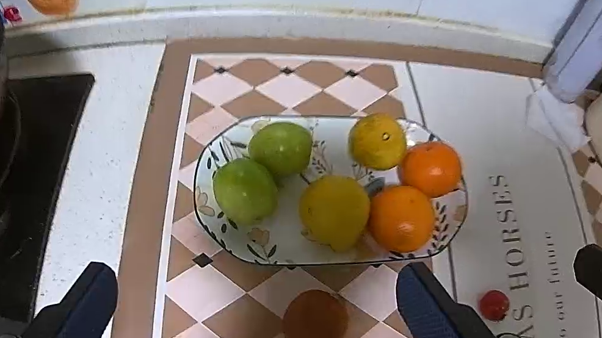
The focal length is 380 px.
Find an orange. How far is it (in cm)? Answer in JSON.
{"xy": [403, 214], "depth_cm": 30.4}
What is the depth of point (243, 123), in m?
0.389
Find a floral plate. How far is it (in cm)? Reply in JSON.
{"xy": [277, 241], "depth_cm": 34.3}
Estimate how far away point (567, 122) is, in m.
0.411
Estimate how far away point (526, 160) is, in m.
0.393
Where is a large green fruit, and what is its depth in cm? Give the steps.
Position in the image: (243, 186)
Edges: (230, 162), (259, 219)
Size in pixels = sqrt((259 - 230)^2 + (219 - 162)^2) = 64 px
Actual size ≈ 5.6 cm
Distance = focal length * actual size / size in pixels = 380 * 5.6 / 64 = 33.2 cm
